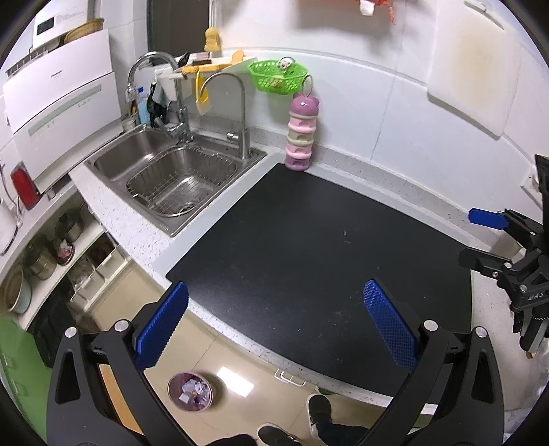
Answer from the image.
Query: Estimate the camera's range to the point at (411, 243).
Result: 43.4 cm
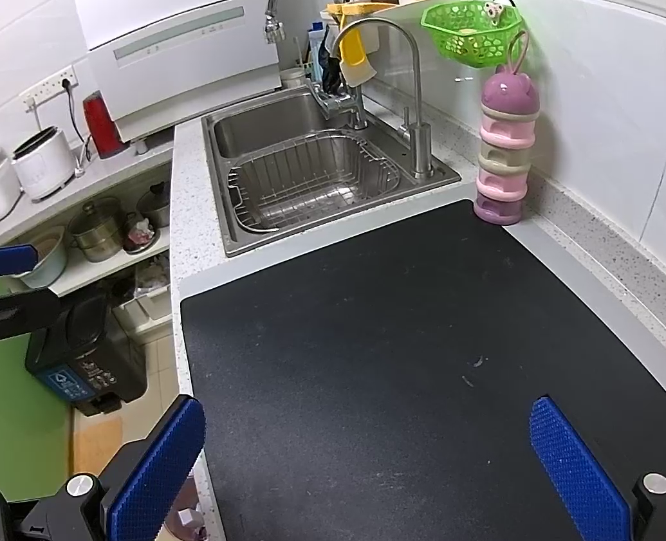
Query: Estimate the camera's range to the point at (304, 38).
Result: 124.4 cm
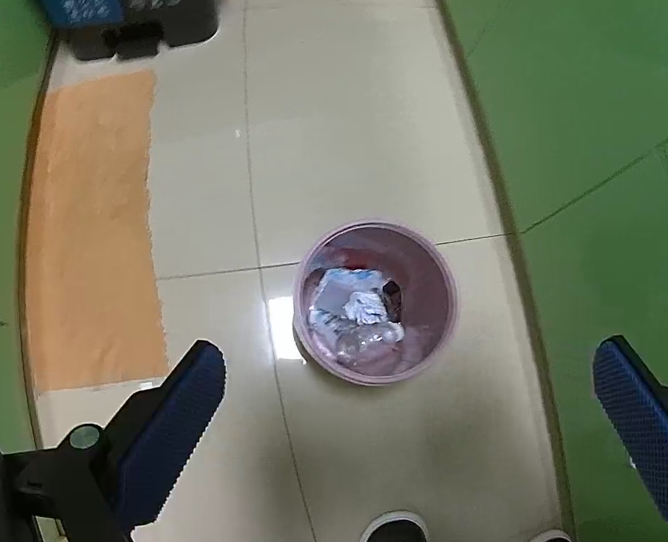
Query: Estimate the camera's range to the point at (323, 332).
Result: 69.2 cm
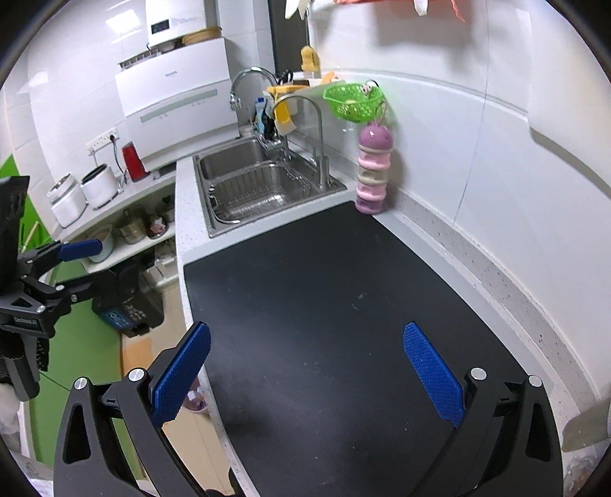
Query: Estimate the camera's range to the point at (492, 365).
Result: 27.1 cm
